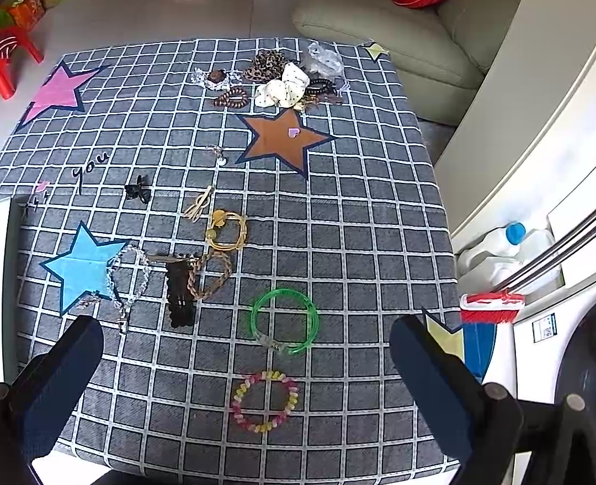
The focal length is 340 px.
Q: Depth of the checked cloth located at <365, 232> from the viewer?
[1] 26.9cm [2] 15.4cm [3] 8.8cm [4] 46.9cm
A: 4
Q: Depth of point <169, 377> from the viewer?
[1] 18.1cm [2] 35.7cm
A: 2
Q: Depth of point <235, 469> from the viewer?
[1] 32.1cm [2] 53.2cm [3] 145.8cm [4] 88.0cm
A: 1
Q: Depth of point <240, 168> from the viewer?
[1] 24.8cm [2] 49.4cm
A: 2
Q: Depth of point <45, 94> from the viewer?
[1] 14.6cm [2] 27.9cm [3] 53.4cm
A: 3
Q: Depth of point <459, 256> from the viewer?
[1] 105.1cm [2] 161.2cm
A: 1
